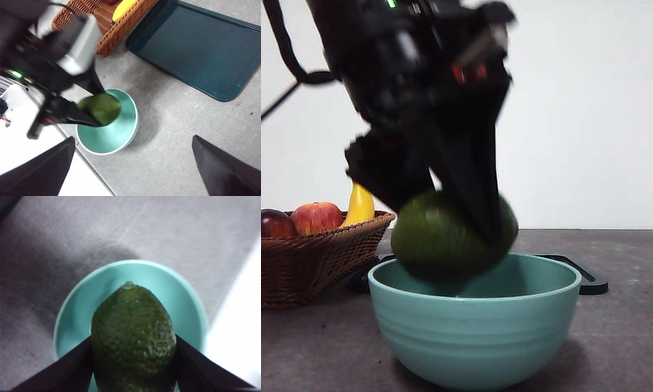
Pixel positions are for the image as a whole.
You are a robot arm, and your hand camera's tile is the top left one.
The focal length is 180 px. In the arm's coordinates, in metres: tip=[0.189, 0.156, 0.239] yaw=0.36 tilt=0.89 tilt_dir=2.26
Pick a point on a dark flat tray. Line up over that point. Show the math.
Dark flat tray: pixel (196, 49)
Spot straight below the gripper: (181, 170)
Error right in the image ≈ 0.055 m
Error up in the image ≈ 0.227 m
Image right, in the arm's axes = (cos(yaw), sin(yaw)) = (cos(0.36), sin(0.36)) = (0.936, 0.352)
Image up, in the arm's axes = (-sin(yaw), cos(yaw)) = (-0.352, 0.936)
Move = error right · image right + error up · image up = 0.055 · (0.936, 0.352) + 0.227 · (-0.352, 0.936) = (-0.028, 0.232) m
New position = tip + move = (0.189, 0.156) + (-0.028, 0.232) = (0.161, 0.388) m
Length of the move = √((-0.028)² + 0.232²) = 0.234 m
Lined up to begin with (within 0.02 m)? 0.234 ≥ 0.02, so no
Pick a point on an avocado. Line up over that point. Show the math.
Avocado: pixel (99, 107)
Spot straight below the gripper: (181, 170)
Error right in the image ≈ -0.092 m
Error up in the image ≈ 0.076 m
Image right, in the arm's axes = (cos(yaw), sin(yaw)) = (cos(0.36), sin(0.36)) = (0.936, 0.352)
Image up, in the arm's axes = (-sin(yaw), cos(yaw)) = (-0.352, 0.936)
Move = error right · image right + error up · image up = -0.092 · (0.936, 0.352) + 0.076 · (-0.352, 0.936) = (-0.113, 0.039) m
New position = tip + move = (0.189, 0.156) + (-0.113, 0.039) = (0.076, 0.195) m
Length of the move = √((-0.113)² + 0.039²) = 0.120 m
Lined up to begin with (within 0.02 m)? 0.120 ≥ 0.02, so no
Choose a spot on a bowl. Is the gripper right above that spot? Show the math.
Bowl: pixel (118, 136)
Spot straight below the gripper: (181, 170)
Error right in the image ≈ -0.110 m
Error up in the image ≈ 0.061 m
Image right, in the arm's axes = (cos(yaw), sin(yaw)) = (cos(0.36), sin(0.36)) = (0.936, 0.352)
Image up, in the arm's axes = (-sin(yaw), cos(yaw)) = (-0.352, 0.936)
Move = error right · image right + error up · image up = -0.110 · (0.936, 0.352) + 0.061 · (-0.352, 0.936) = (-0.124, 0.018) m
New position = tip + move = (0.189, 0.156) + (-0.124, 0.018) = (0.065, 0.174) m
Length of the move = √((-0.124)² + 0.018²) = 0.125 m
Lined up (within 0.02 m)? 0.125 ≥ 0.02, so no
